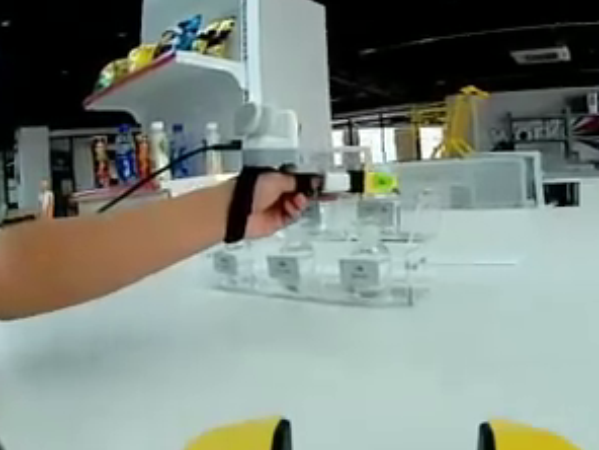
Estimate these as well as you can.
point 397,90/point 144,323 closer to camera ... point 144,323
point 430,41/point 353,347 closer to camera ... point 353,347
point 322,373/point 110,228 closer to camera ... point 322,373
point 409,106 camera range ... 502.7 cm
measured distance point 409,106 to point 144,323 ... 504.8 cm
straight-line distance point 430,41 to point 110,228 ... 516.0 cm
